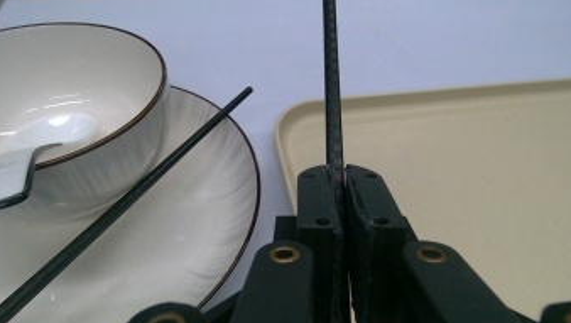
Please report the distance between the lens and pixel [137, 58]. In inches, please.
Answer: 8.0
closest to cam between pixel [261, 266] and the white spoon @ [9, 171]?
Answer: pixel [261, 266]
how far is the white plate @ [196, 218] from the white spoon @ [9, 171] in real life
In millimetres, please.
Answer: 95
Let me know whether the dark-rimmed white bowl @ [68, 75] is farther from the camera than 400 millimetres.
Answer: no
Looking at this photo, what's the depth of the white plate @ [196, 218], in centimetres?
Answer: 20.1
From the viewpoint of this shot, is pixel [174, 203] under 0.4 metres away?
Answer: yes
